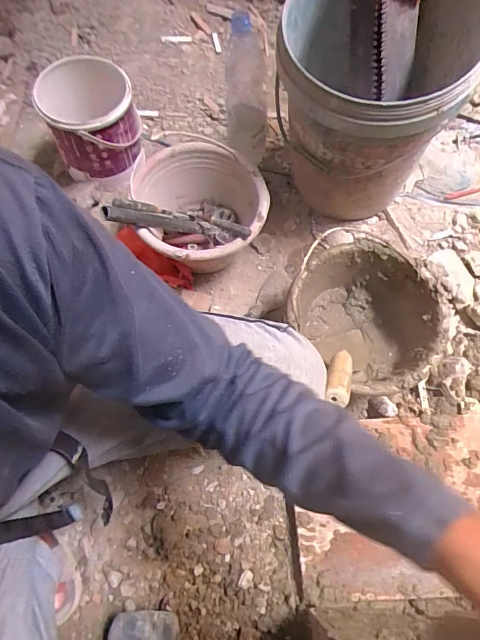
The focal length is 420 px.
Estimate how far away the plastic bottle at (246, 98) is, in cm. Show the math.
Edges: (246, 12), (253, 165)
Actual size ≈ 29.8 cm
Apparent size = √((253 - 246)² + (165 - 12)²) = 153 px
Depth = focal length × actual size / apparent size = 420 × 29.8 / 153 = 81.8 cm
